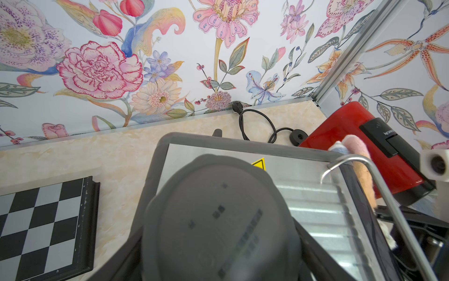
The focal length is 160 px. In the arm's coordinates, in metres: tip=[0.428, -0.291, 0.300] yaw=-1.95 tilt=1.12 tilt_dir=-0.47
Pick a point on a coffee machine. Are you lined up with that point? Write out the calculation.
Coffee machine: at (313, 194)
Spot straight below the gripper: (222, 226)
Error right in the image: about 0.083 m
Error up in the image: about 0.027 m
Image right, in the arm's axes = (cos(yaw), sin(yaw)) = (cos(-1.95), sin(-1.95)) = (-0.370, -0.929)
Image up, in the arm's axes = (-sin(yaw), cos(yaw)) = (0.929, -0.370)
Move = error right * image right + error up * image up = 0.083 * (-0.370, -0.929) + 0.027 * (0.929, -0.370) = (-0.006, -0.087) m
Goal = tip + move = (0.428, -0.291) + (-0.006, -0.087) = (0.422, -0.378) m
Distance to move = sqrt((-0.006)^2 + (-0.087)^2) = 0.087 m
Lined up (within 0.02 m)? 0.087 >= 0.02, so no
